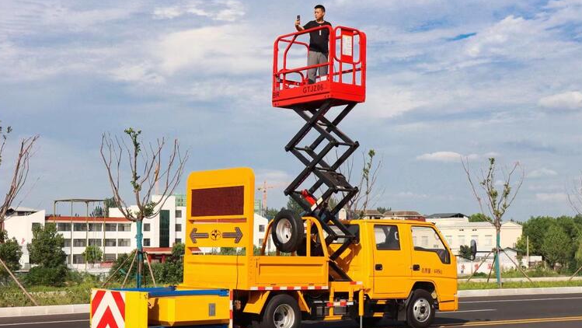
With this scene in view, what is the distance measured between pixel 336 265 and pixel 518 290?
18484 mm

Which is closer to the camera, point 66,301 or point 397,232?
point 397,232

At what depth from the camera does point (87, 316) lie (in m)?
20.4

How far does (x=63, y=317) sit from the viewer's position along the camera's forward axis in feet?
66.2

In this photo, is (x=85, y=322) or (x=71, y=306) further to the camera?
(x=71, y=306)

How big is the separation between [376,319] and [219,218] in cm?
509

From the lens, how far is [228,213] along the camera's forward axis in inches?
549

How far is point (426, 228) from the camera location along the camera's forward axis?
55.4ft

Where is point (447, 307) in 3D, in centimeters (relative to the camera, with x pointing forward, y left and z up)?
(1709, -333, -305)

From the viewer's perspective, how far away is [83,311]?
2206cm

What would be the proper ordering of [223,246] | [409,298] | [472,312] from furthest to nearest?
[472,312] → [409,298] → [223,246]

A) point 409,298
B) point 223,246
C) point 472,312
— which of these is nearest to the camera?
point 223,246

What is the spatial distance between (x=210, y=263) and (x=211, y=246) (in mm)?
313

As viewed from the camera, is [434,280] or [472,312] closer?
[434,280]

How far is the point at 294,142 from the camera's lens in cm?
1616

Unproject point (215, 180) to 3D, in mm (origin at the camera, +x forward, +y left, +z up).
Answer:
(14327, 1349, -299)

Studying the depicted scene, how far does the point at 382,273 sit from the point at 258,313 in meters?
3.21

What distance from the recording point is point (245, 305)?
46.3ft

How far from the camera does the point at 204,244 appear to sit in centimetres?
1444

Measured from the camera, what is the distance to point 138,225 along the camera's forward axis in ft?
79.8

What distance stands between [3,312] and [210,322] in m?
9.60

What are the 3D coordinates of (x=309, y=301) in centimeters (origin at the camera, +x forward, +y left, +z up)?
(1483, -35, -255)

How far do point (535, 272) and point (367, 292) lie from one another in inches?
1221
